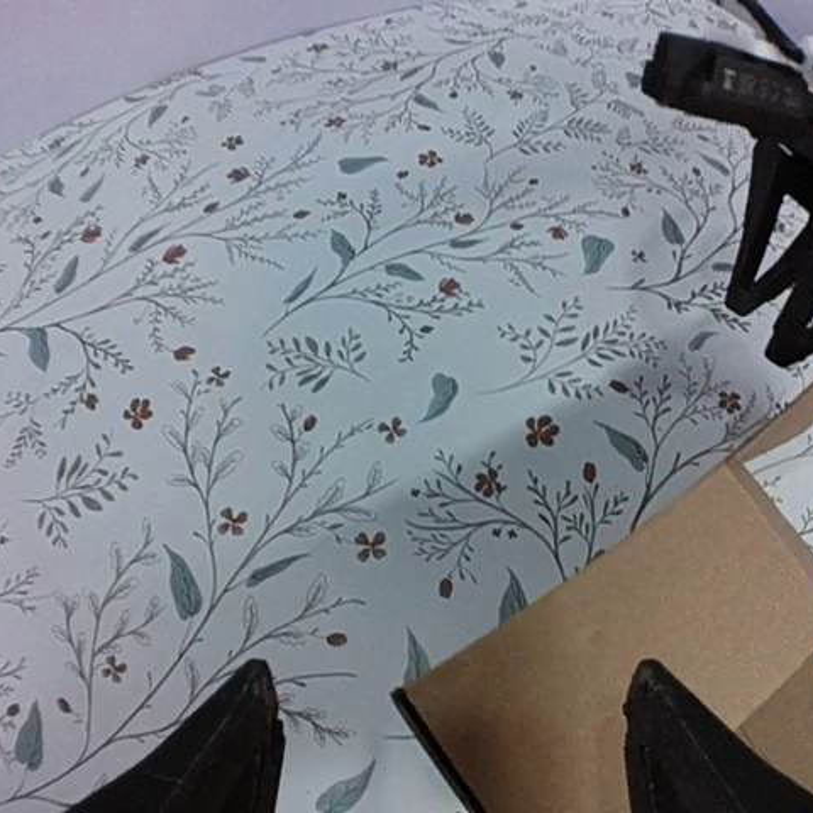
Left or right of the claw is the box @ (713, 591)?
Right.
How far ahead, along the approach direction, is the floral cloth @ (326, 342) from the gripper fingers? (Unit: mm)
Roughly 206 millimetres.
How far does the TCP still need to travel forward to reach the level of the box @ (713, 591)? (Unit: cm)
Roughly 3.6 centimetres.
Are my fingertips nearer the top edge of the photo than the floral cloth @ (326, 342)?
No.
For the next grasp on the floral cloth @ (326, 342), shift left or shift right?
Left.
